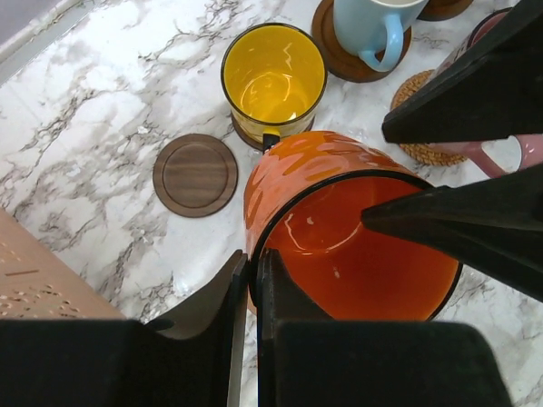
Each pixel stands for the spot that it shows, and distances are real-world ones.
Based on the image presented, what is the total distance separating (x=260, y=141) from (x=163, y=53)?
0.501 feet

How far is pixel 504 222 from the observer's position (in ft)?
0.285

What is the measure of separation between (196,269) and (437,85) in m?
0.300

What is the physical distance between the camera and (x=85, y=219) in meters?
0.377

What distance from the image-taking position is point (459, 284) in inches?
14.57

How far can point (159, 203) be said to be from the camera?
1.242ft

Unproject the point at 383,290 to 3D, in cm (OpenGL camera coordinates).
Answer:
(5.5, -4.3, -17.3)

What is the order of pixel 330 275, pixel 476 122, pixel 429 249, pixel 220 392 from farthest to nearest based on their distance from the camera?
pixel 330 275, pixel 429 249, pixel 476 122, pixel 220 392

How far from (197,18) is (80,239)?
0.900 feet

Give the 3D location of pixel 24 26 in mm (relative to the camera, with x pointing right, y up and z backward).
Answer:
(-279, 200, -405)

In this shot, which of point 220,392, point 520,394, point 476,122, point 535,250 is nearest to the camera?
point 220,392

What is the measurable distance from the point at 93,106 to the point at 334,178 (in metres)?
0.357

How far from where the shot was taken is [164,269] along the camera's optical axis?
371 millimetres

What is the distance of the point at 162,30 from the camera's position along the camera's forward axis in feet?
1.314

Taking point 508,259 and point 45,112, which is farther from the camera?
point 45,112

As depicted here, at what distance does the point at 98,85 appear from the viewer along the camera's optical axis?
39.3cm

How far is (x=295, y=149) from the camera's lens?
17.2 cm

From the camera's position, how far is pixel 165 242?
0.374 m

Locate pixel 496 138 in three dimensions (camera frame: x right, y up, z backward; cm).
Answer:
(9.1, 2.6, -14.4)

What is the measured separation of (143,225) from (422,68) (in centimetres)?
35.0

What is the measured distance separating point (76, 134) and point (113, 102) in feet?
0.172

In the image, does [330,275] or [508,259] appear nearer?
[508,259]

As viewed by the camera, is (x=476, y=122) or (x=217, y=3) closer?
(x=476, y=122)
